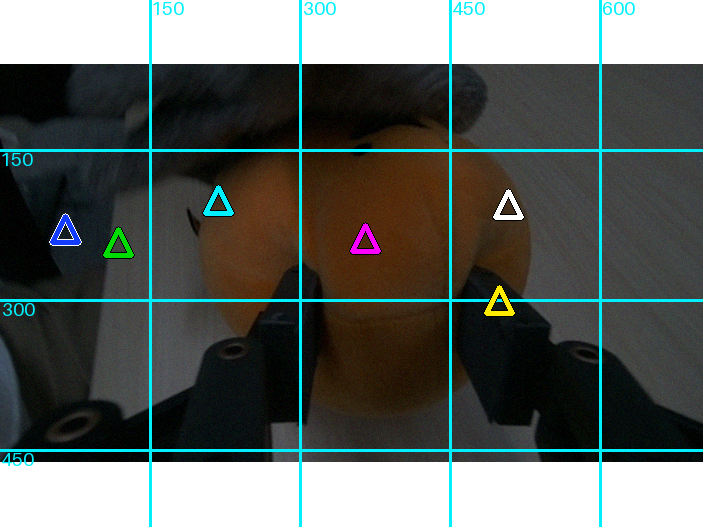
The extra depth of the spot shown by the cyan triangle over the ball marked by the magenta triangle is 3.5 cm.
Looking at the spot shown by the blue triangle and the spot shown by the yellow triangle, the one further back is the spot shown by the blue triangle.
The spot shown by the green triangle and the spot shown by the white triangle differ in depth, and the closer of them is the spot shown by the white triangle.
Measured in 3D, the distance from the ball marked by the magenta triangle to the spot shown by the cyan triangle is 6.0 cm.
